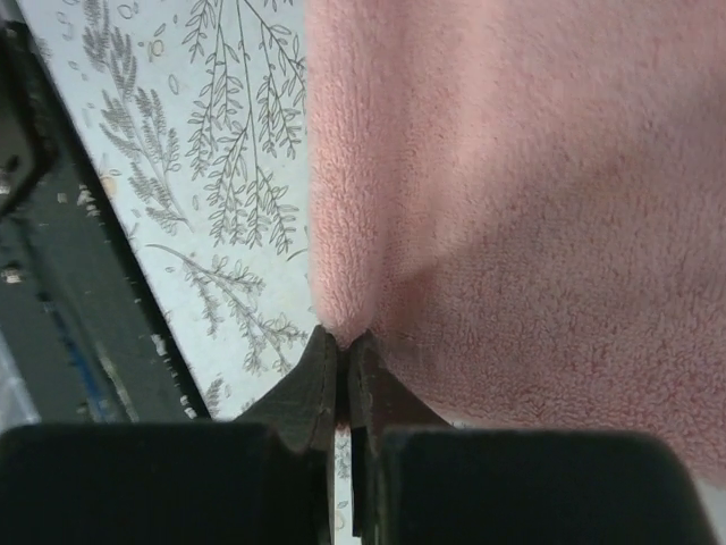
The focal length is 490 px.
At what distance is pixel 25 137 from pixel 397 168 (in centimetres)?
19.4

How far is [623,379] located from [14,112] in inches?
10.84

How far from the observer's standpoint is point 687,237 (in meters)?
0.120

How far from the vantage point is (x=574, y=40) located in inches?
4.88

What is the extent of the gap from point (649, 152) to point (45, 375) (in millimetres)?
291

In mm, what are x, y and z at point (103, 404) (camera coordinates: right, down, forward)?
(-132, 67, 244)

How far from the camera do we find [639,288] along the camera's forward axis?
0.416 feet

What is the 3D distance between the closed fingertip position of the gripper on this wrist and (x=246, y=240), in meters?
0.065

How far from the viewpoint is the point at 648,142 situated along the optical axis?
121 millimetres

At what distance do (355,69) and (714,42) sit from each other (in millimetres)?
83

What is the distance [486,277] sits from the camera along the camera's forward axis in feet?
0.472

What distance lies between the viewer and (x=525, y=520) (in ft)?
0.099

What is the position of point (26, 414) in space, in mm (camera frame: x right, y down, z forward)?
(-195, 83, 276)

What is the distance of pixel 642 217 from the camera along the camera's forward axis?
0.408ft

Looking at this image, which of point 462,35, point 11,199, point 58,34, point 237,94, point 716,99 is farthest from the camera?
point 11,199

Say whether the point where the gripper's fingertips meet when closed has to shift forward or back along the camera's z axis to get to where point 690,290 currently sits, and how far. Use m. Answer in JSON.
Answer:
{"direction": "back", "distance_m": 0.027}

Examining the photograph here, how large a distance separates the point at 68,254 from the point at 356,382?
0.201m

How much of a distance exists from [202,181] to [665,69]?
0.157 metres

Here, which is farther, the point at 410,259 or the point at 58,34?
the point at 58,34

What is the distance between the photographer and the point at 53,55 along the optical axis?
0.733 feet

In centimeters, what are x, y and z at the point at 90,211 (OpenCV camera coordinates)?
(-12.8, -2.8, 22.7)

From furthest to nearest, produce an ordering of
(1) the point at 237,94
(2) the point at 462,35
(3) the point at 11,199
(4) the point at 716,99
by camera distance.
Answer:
(3) the point at 11,199 → (1) the point at 237,94 → (2) the point at 462,35 → (4) the point at 716,99

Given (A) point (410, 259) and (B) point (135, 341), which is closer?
(A) point (410, 259)

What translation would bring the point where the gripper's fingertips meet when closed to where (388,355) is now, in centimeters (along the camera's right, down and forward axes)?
(1.4, 0.8, 0.9)

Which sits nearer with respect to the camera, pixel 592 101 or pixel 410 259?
pixel 592 101

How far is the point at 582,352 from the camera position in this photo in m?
0.135

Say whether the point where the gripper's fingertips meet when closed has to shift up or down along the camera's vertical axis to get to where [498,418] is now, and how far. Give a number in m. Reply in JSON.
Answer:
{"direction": "down", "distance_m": 0.024}
